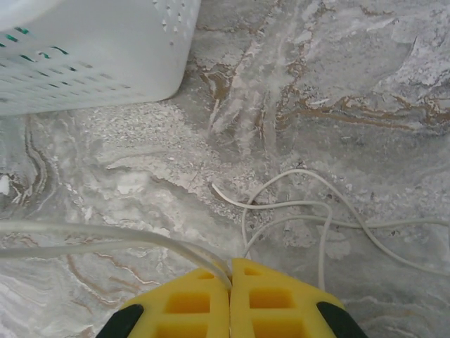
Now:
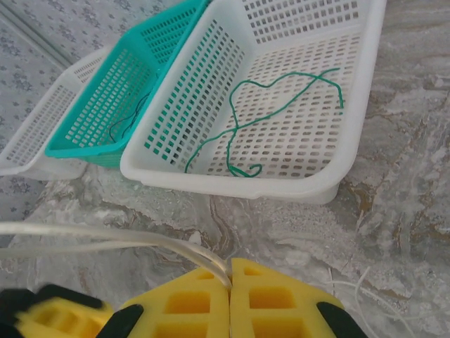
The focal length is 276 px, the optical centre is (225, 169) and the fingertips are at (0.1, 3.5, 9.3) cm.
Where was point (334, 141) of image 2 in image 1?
[179, 16]
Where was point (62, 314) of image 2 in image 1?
out of view
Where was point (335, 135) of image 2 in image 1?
[181, 8]
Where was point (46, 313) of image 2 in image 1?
out of view
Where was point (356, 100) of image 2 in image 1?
out of view
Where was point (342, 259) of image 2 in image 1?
[190, 171]
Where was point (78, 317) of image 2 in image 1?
out of view
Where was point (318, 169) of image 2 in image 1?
[162, 55]
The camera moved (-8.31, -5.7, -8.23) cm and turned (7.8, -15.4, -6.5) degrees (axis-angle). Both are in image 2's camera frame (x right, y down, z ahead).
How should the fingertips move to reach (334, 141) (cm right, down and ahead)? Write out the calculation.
Match in image 1: (179, 16)
Lens distortion: small
With the camera's turn undone = (179, 16) rotated by (-7.8, 15.4, 6.5) degrees = (269, 62)
Shift in y = 62 − 141 = -79 px
Pixels from centre = 62 − 169 = -107 px
Depth = (focal length × move down − pixels from centre × move ahead) ÷ shift = (276 × (-5.7) − (-107) × (-8.23)) ÷ (-79) = (-1573.2 − 880.61) ÷ (-79) = -2453.81 ÷ (-79) = 31.1 cm
Right of the camera = (x − centre x) × depth ÷ focal length = (334 − 225) × 31.1 ÷ 276 = 12.3 cm
Down from the camera = (y − centre y) × depth ÷ focal length = (141 − 169) × 31.1 ÷ 276 = -3.2 cm
Offset = (right, down, depth) − fingertips = (12.3, -3.2, 31.1) − (0.1, 3.5, 9.3) = (12.2, -6.7, 21.8) cm
Between the fingers? no
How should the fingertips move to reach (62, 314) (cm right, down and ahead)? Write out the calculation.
Match in image 1: out of view, so can't triangulate
Estimated depth ≈ 14.7 cm
Right of the camera = (x − centre x) × depth ÷ focal length = (62 − 225) × 14.7 ÷ 276 = -8.7 cm
Down from the camera = (y − centre y) × depth ÷ focal length = (314 − 169) × 14.7 ÷ 276 = 7.7 cm
Offset = (right, down, depth) − fingertips = (-8.7, 7.7, 14.7) − (0.1, 3.5, 9.3) = (-8.8, 4.2, 5.4) cm
Between the fingers? no
